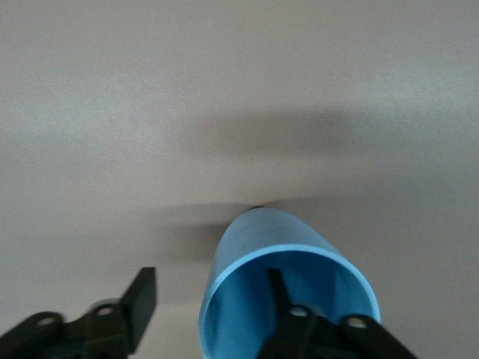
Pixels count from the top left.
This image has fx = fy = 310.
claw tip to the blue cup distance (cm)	6
